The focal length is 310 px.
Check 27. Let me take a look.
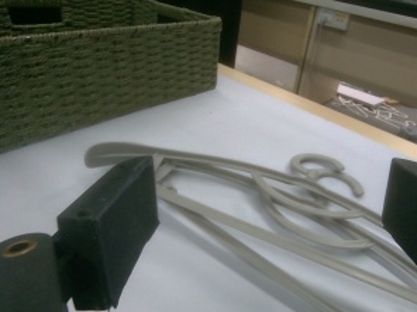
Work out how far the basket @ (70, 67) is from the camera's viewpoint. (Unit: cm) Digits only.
37.1
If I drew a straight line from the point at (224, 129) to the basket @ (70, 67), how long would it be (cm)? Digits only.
20.4
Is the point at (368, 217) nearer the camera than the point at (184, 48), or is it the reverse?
point at (368, 217)
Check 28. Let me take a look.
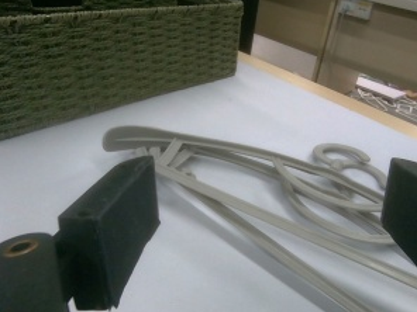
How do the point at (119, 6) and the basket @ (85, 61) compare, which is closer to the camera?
basket @ (85, 61)
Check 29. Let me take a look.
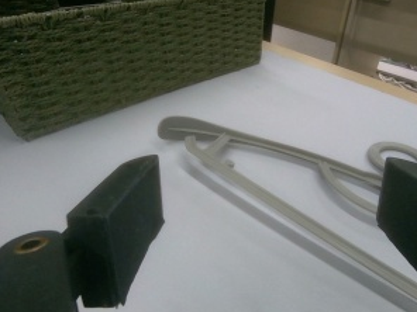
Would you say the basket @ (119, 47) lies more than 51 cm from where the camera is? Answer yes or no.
No.
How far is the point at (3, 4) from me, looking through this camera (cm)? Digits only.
51.8
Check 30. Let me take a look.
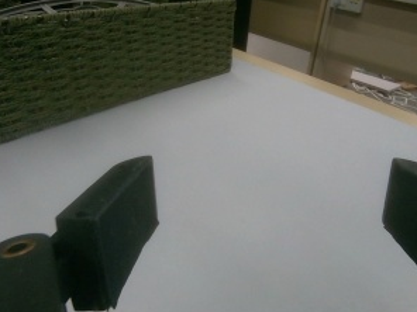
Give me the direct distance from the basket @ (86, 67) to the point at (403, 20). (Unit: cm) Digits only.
154.5
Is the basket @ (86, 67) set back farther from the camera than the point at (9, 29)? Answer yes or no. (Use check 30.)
Yes.
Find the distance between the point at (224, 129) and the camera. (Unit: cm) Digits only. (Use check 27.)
43.6
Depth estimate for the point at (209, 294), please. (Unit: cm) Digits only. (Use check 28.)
21.3
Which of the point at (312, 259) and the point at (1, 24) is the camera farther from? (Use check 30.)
point at (1, 24)
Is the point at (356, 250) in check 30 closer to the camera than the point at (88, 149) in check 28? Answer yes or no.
Yes.
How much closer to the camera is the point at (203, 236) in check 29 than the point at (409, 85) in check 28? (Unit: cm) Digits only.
121.7
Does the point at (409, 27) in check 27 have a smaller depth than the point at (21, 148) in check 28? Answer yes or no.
No.
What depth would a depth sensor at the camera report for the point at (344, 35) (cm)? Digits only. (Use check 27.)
154.9
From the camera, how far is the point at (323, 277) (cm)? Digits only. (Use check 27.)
24.2
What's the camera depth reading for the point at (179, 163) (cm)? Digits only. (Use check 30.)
32.2
